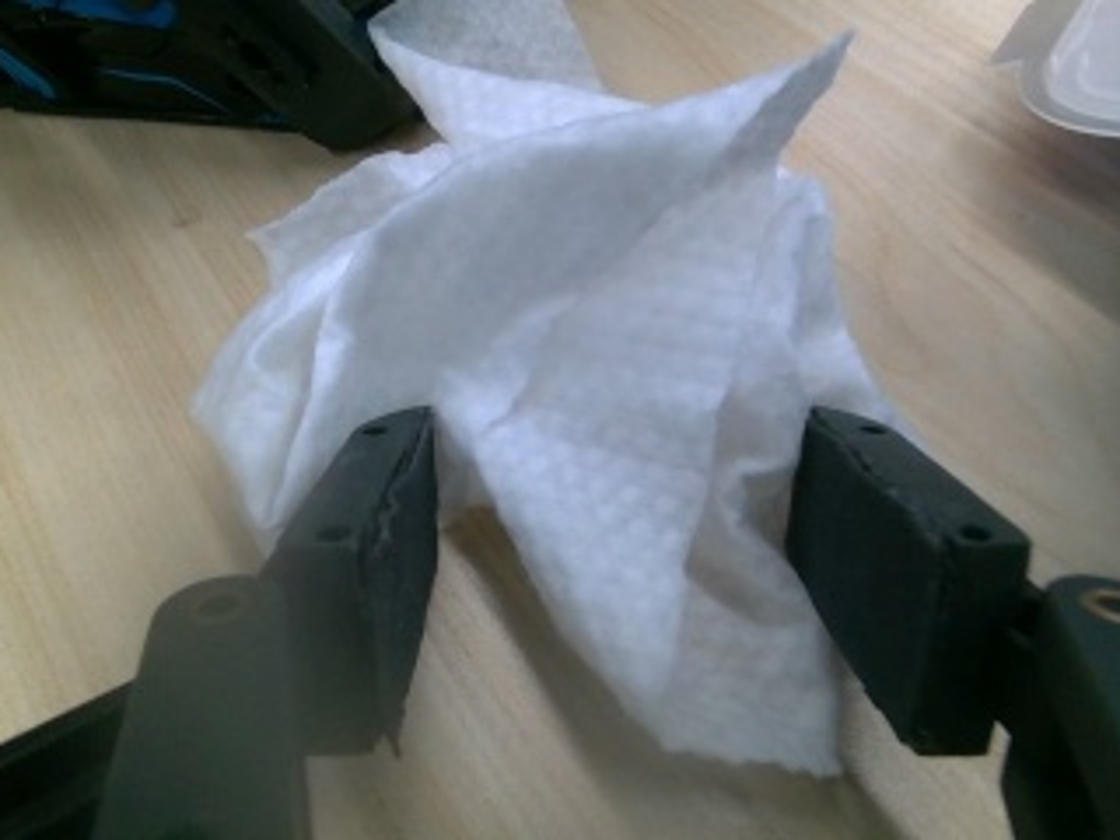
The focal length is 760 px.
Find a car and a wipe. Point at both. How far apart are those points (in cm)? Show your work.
Car: pixel (71, 57), depth ≈ 15.2 cm
Wipe: pixel (596, 316), depth ≈ 8.9 cm
Gap in the image plane ≈ 11.8 cm
Depth gap = 15.2 - 8.9 = 6.3 cm
Total distance = √(gap in the image plane² + depth gap²) = √(11.8² + 6.3²) = 13.4 cm
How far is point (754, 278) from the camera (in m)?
0.087
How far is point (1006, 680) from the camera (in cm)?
6.6
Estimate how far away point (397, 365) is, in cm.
9.3
